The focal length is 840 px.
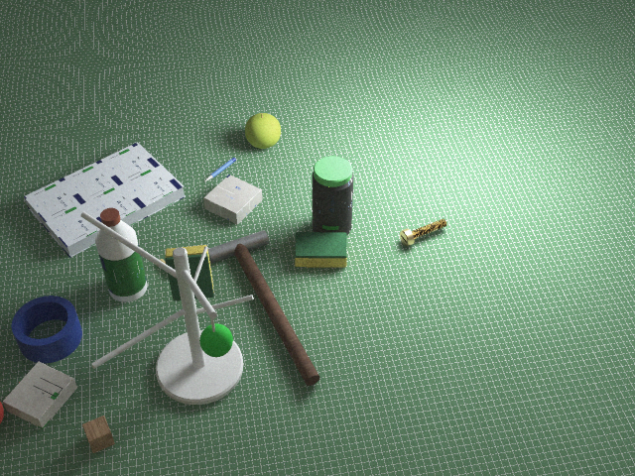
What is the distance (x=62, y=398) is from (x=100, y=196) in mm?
435

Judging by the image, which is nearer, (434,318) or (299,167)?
(434,318)

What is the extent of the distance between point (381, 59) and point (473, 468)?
1036mm

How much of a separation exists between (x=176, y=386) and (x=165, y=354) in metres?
0.065

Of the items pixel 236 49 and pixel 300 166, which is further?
pixel 236 49

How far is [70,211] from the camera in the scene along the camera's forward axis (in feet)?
5.118

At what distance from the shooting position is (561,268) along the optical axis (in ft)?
4.920

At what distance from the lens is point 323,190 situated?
1.454 meters

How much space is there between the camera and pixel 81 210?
156.2 cm

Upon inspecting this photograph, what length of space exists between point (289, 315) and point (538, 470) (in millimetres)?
467

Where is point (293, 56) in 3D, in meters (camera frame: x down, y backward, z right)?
(-0.421, -1.952, -0.056)

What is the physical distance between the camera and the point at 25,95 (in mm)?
1849

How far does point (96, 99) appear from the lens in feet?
6.034

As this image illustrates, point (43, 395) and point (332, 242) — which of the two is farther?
point (332, 242)

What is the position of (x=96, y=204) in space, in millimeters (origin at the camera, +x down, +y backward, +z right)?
(-62, -1572, -411)

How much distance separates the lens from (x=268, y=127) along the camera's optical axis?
5.506ft

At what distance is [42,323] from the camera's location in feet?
4.645
